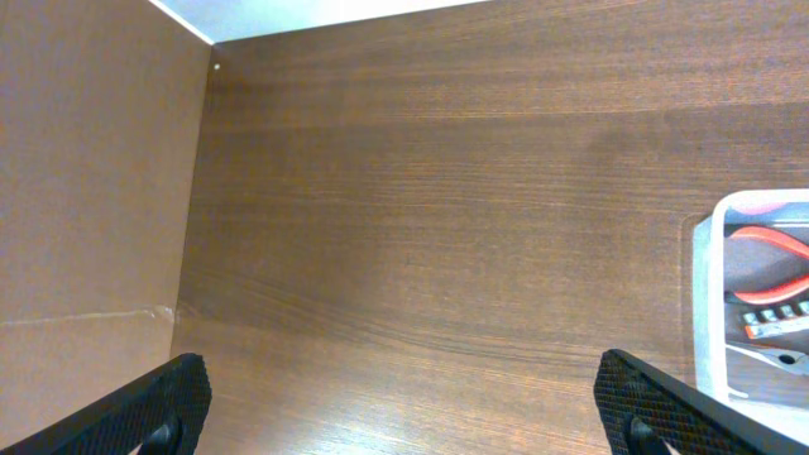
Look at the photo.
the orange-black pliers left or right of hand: Right.
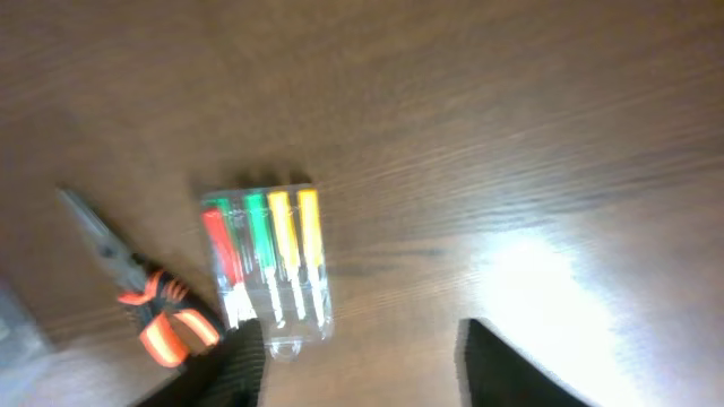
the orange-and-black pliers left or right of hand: Left.
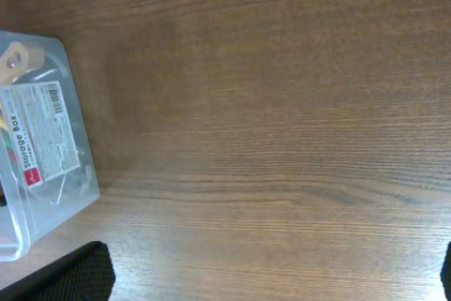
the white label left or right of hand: Left.
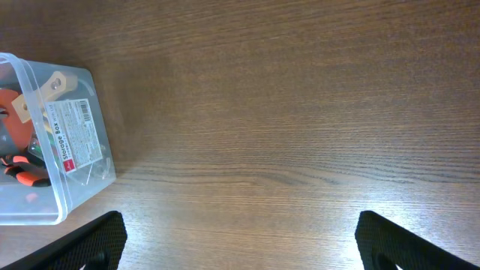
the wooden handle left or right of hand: Left.
